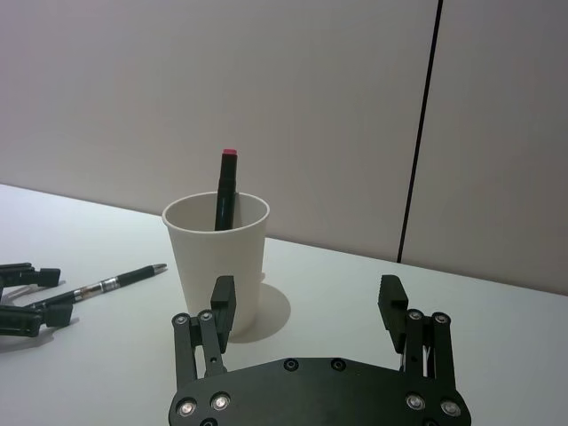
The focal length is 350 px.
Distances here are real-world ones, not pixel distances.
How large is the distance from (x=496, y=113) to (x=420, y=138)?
0.074 meters

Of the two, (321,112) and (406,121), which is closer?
(406,121)

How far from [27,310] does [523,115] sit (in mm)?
486

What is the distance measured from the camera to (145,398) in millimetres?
252

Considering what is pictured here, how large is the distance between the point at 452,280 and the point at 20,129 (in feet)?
2.357

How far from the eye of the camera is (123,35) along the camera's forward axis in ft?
1.502

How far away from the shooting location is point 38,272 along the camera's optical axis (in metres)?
0.363

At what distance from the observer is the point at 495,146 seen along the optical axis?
352 millimetres

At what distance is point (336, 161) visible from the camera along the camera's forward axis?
0.418 m

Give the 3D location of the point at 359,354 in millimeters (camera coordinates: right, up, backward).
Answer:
(63, -120, -295)

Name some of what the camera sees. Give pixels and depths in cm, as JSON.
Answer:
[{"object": "cup", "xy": [217, 257], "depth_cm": 25.9}]

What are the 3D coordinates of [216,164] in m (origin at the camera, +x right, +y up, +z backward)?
(-0.095, 0.067, -0.483)

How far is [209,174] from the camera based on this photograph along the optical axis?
49.4 cm

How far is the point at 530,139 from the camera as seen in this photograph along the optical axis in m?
0.338

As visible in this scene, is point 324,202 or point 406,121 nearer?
point 406,121

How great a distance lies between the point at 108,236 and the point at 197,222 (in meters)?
0.239

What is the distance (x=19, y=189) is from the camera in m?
0.653

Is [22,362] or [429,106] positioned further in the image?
[429,106]
